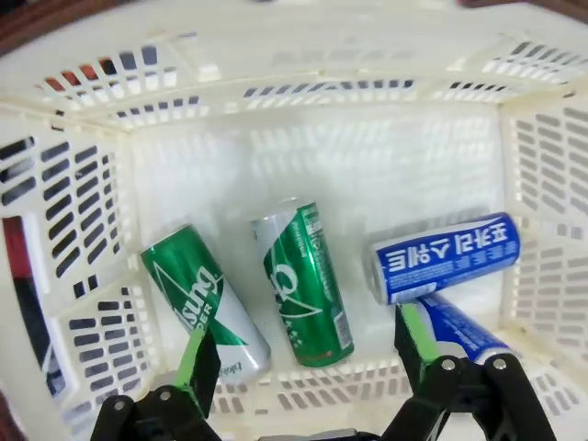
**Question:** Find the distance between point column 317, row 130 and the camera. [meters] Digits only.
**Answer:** 0.276

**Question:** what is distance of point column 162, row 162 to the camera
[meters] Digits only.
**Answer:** 0.268

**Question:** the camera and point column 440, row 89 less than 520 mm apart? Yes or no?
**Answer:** Yes

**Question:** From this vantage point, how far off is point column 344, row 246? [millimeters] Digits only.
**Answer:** 289

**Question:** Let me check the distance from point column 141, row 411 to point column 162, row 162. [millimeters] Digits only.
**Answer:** 220

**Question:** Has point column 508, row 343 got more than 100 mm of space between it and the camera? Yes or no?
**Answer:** Yes

